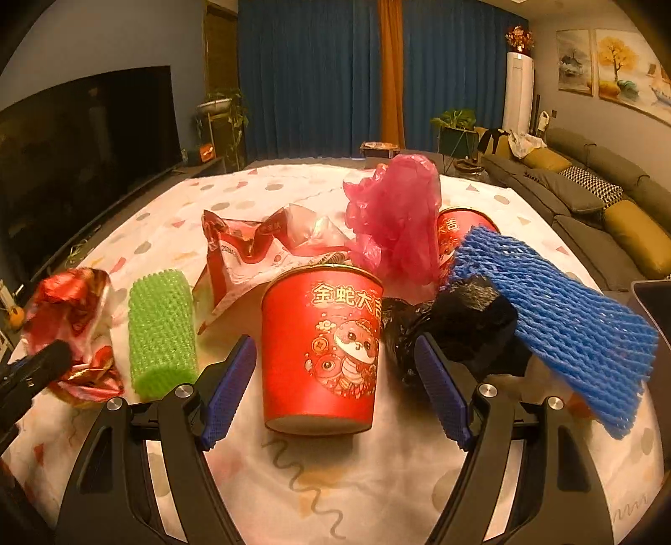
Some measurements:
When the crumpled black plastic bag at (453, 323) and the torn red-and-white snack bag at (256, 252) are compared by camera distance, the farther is the torn red-and-white snack bag.
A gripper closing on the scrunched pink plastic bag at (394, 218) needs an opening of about 0.07 m.
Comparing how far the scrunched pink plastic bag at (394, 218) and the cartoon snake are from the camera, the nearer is the cartoon snake.
